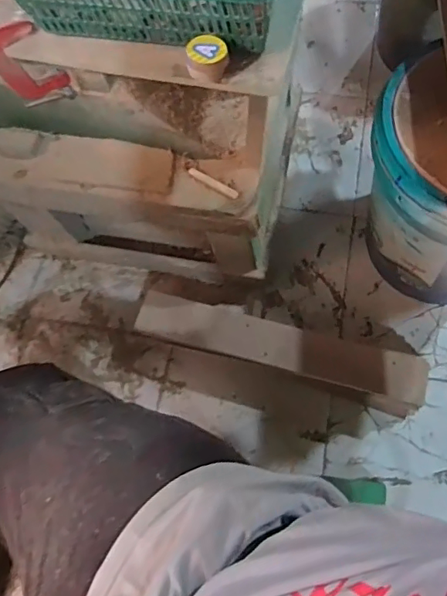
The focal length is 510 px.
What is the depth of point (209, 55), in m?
0.394
